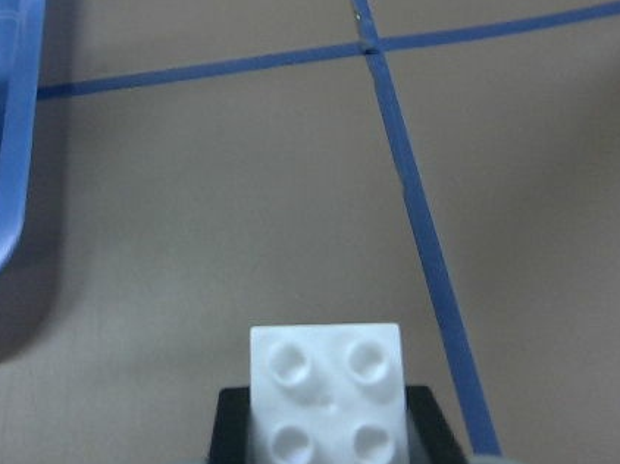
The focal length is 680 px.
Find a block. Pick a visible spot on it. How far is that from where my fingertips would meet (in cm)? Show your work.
Where the fingertips would meet: at (325, 432), depth ≈ 16.0 cm
Block: at (325, 383), depth ≈ 14.0 cm
Ahead = object depth − fingertip depth = 14.0 − 16.0 = -2.0 cm
Right of the fingertips ≈ -0.1 cm
Down from the fingertips ≈ -1.7 cm
Distance = √(ahead² + right² + down²) = √((-2.0)² + (-0.1)² + (-1.7)²) = 2.6 cm
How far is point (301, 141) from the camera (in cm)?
33.9
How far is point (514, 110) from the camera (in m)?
0.34
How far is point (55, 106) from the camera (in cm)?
36.6
